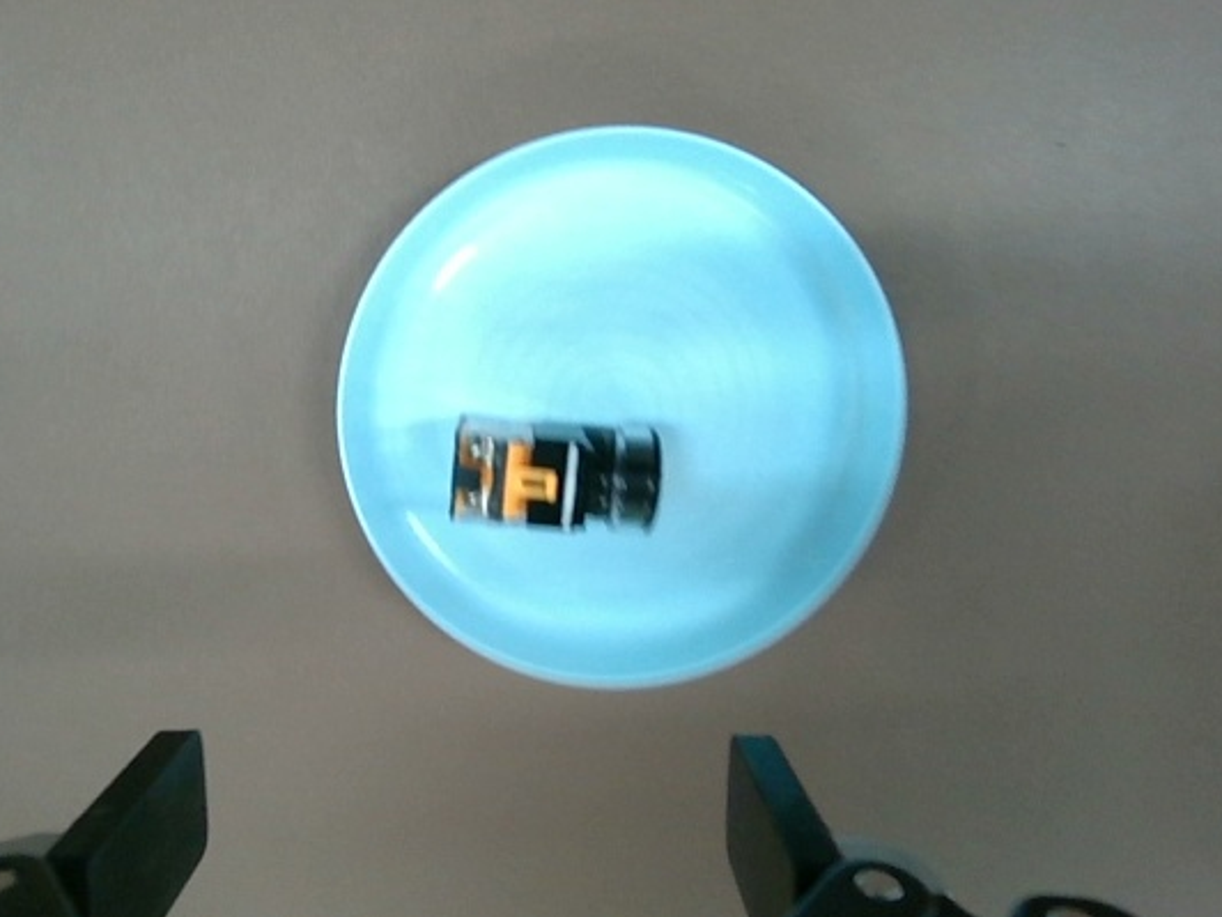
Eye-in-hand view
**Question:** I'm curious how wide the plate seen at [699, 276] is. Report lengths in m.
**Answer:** Roughly 0.187 metres.

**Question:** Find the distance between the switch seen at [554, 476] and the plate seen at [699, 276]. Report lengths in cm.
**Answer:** Estimated: 8.4 centimetres.

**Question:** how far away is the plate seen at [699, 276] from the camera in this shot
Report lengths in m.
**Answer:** 0.294 metres.

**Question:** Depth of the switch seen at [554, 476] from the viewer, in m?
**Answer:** That's 0.275 metres.

